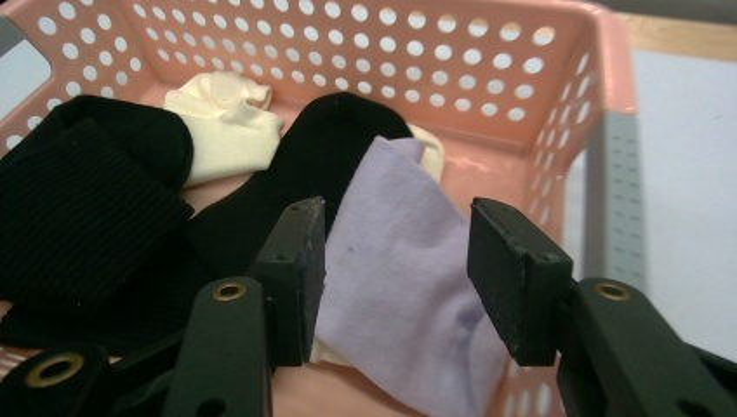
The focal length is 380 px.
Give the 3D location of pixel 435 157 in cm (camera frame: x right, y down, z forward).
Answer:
(3.7, -2.8, 21.0)

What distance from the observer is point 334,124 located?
0.217 metres

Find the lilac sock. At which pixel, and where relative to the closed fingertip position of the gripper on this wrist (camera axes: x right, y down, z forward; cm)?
(404, 268), offset (0.5, 1.7, 3.6)

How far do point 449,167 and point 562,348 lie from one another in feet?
0.516

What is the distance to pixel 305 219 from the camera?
9.0cm

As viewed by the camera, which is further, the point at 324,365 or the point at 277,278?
the point at 324,365

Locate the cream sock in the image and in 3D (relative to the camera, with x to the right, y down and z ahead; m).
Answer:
(228, 122), at (-0.084, -0.052, 0.229)

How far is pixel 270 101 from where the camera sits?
0.255m

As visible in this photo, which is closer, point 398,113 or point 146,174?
point 146,174

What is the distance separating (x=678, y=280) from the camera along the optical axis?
17.7 centimetres

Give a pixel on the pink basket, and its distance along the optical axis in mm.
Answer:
(485, 52), 187 mm

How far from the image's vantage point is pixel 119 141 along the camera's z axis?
194mm

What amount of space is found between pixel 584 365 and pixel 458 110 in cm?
17.7

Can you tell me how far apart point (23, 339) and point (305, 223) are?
16.7 cm

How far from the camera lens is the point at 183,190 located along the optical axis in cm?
22.3

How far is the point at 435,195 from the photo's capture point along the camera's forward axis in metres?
0.161

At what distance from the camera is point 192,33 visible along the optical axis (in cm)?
23.8

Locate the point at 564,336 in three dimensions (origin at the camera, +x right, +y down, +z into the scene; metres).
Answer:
(0.037, 0.024, 0.070)

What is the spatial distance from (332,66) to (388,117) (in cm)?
4.7
